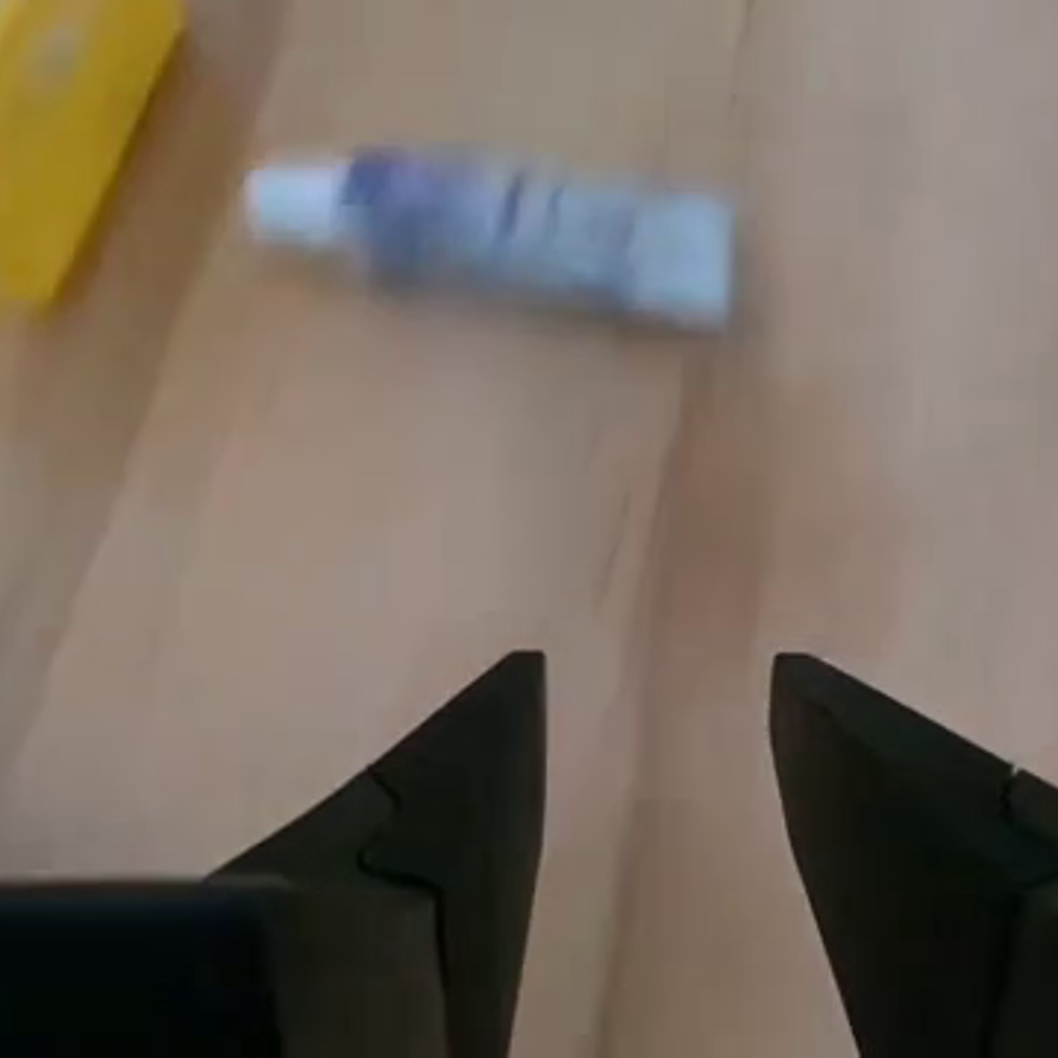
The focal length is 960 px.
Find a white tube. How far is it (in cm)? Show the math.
Position in the image: (498, 227)
Endpoints: (246, 194), (735, 261)
Apparent span = sqrt((735 - 246)^2 + (261 - 194)^2) = 494 px
Real span: about 10.2 cm
Distance from the camera = focal length * real span / apparent span = 960 * 10.2 / 494 = 19.8 cm
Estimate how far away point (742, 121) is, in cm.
22.3
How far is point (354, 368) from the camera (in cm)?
20.1
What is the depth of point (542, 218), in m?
0.194
